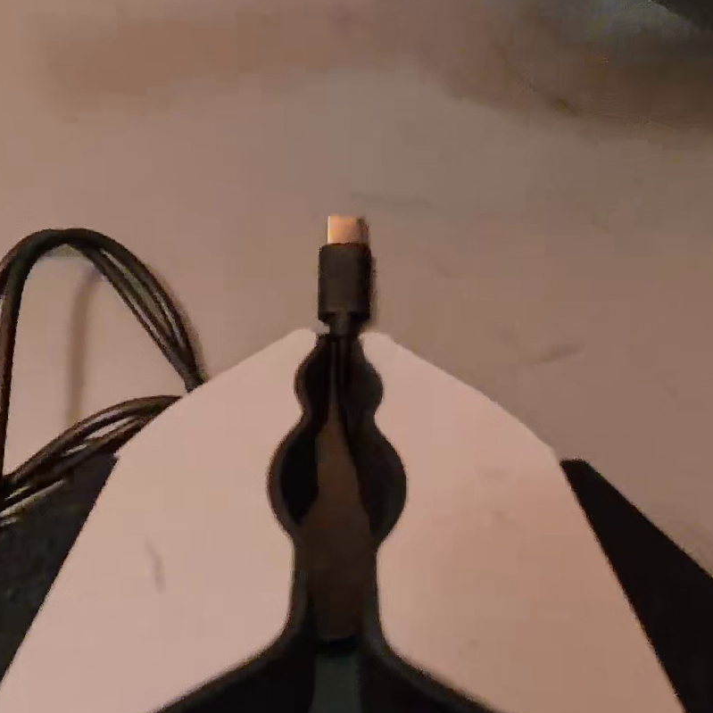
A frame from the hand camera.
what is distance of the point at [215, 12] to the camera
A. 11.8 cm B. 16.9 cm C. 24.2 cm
B
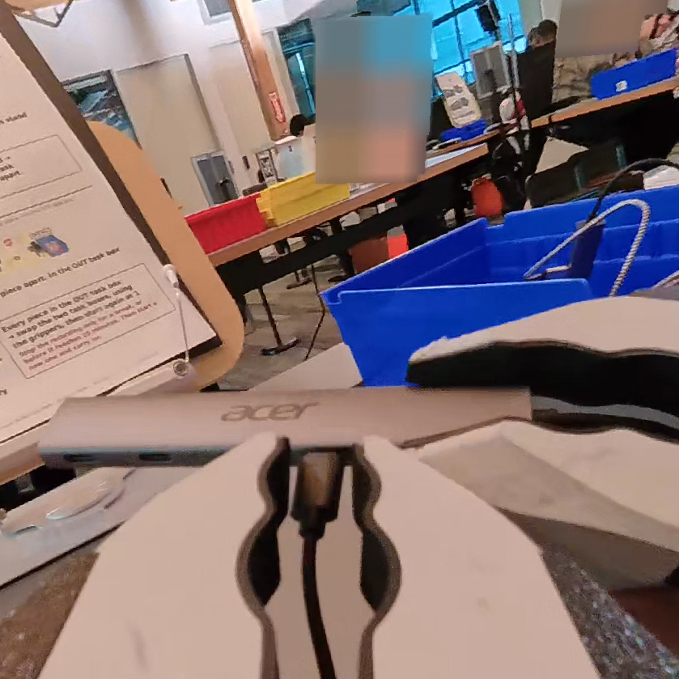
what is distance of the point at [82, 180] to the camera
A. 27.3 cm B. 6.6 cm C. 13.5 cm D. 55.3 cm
D
